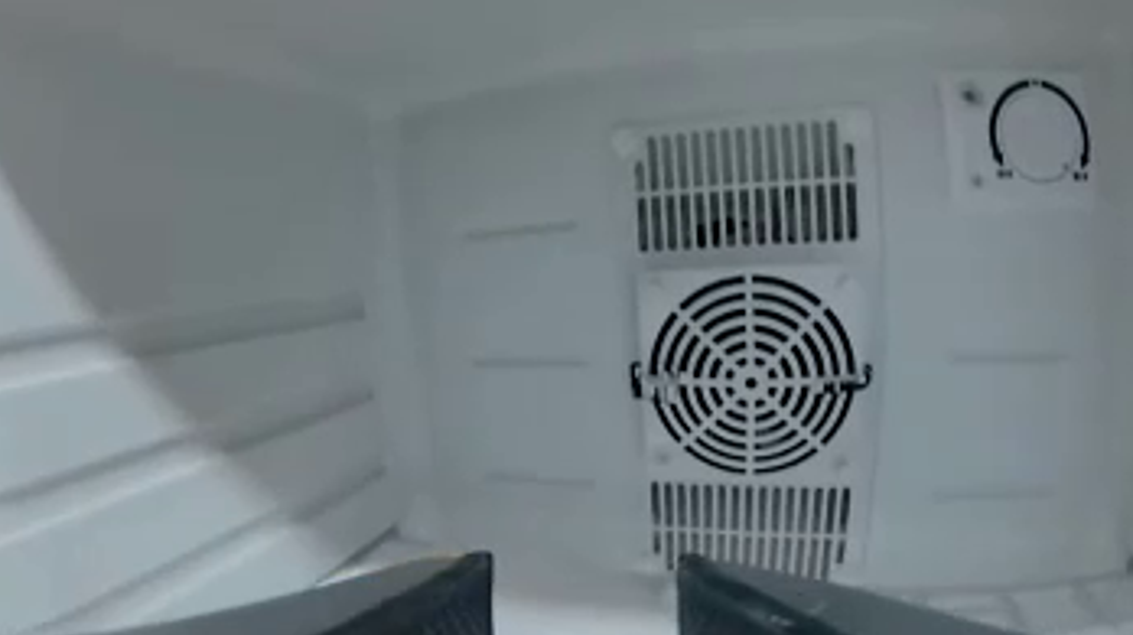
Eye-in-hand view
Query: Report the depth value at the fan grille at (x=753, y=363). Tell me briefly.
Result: About 18.4 centimetres.
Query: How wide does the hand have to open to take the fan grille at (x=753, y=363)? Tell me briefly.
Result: 8.0 centimetres wide.
